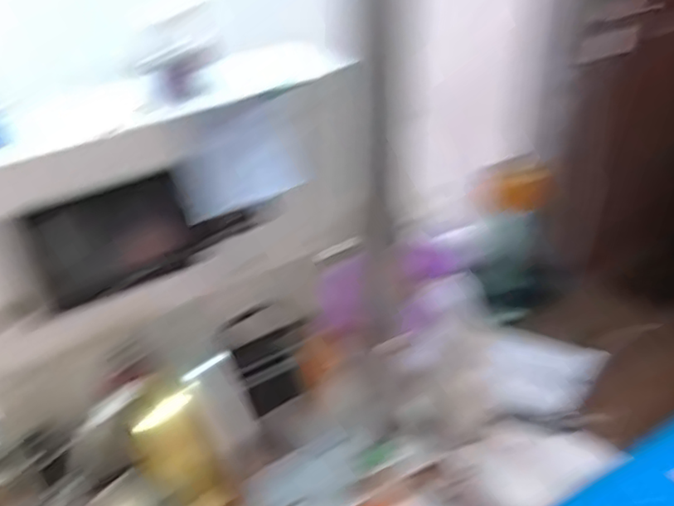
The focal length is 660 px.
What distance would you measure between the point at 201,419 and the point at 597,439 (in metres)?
0.413

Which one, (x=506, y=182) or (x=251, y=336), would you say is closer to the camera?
(x=251, y=336)

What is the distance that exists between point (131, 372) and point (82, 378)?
3.7 cm

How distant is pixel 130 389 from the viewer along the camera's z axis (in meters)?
0.451

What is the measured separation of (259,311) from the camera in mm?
600

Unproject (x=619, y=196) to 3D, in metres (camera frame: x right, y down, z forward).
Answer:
(0.606, -0.109, 1.518)

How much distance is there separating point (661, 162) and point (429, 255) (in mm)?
814

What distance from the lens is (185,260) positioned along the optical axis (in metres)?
0.528

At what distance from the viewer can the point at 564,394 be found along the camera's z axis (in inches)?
27.41

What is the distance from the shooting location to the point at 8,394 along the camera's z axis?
0.484 m

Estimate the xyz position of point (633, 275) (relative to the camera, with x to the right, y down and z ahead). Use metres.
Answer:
(0.675, 0.066, 1.581)

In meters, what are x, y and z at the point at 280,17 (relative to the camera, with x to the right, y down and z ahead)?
(-0.059, -0.225, 0.688)

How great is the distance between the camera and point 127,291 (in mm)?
497

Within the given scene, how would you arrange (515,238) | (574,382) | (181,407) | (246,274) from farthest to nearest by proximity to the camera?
(515,238), (574,382), (246,274), (181,407)

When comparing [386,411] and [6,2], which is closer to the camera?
[386,411]

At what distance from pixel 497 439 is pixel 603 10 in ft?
2.815

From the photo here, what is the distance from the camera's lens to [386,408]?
0.646 m

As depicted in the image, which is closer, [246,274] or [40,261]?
[40,261]

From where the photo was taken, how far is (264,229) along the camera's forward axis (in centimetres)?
55.5

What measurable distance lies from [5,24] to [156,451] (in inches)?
20.85

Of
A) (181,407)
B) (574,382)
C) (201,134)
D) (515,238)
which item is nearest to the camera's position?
(181,407)

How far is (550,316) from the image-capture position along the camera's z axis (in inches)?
36.54
